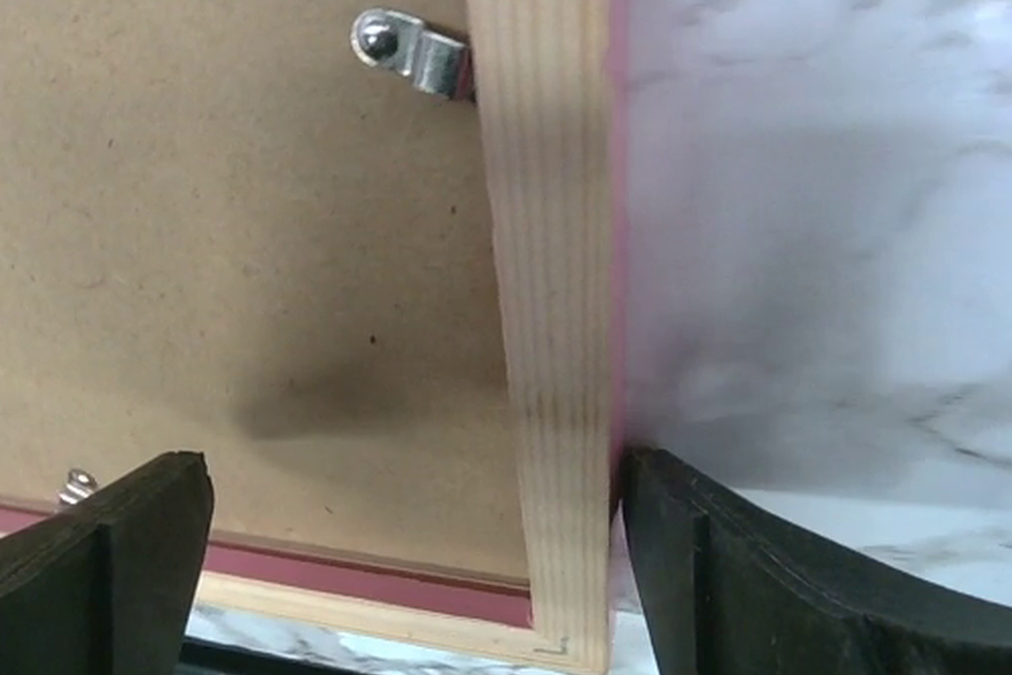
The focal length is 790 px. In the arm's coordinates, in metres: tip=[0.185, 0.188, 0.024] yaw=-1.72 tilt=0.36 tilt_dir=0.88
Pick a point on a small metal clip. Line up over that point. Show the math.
Small metal clip: pixel (398, 43)
Where the gripper would land: (425, 445)
Gap right in the picture ≈ -0.002 m
Gap up in the picture ≈ 0.076 m
Picture right, in the arm's axes = (cos(yaw), sin(yaw)) = (cos(-1.72), sin(-1.72)) = (-0.149, -0.989)
Picture up, in the arm's axes = (-sin(yaw), cos(yaw)) = (0.989, -0.149)
Move = gap right · picture right + gap up · picture up = -0.002 · (-0.149, -0.989) + 0.076 · (0.989, -0.149) = (0.075, -0.009) m
Goal = tip + move = (0.185, 0.188) + (0.075, -0.009) = (0.260, 0.179) m
Length of the move = √(0.075² + (-0.009)²) = 0.076 m
Lined up already (within 0.02 m)? 0.076 ≥ 0.02, so no
